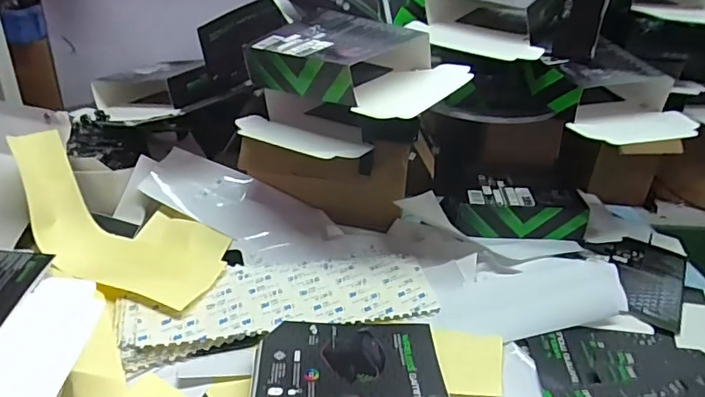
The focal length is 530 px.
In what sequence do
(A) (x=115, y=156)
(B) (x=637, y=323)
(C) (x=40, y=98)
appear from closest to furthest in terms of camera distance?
(B) (x=637, y=323), (A) (x=115, y=156), (C) (x=40, y=98)

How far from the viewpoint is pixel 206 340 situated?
565mm

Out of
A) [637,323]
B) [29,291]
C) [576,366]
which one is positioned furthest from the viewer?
[637,323]

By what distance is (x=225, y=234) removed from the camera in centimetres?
73.1

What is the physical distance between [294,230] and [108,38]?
630mm

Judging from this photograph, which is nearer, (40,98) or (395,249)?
(395,249)

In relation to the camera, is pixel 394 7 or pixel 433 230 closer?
pixel 433 230

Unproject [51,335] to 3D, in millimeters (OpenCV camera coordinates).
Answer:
(-237, 108, 418)

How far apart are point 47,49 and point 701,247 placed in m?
1.35

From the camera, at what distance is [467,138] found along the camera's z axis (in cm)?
88.8

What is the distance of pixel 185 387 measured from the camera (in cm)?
53.6

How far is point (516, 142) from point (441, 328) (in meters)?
0.40

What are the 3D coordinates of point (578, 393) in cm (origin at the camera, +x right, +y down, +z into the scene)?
(22.9, 19.7, 53.6)

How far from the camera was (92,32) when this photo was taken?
3.460 feet

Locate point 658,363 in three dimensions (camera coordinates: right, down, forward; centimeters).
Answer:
(34.0, 18.4, 59.0)

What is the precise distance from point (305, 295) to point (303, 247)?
0.365 ft

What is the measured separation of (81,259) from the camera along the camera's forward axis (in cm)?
64.3

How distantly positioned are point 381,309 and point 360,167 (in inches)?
7.27

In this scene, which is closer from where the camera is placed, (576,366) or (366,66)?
(576,366)

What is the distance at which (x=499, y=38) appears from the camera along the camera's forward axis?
0.78 metres

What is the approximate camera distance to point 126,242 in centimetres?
68.8

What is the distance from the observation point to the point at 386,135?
2.260 ft

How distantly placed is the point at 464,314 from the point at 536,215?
0.21 meters
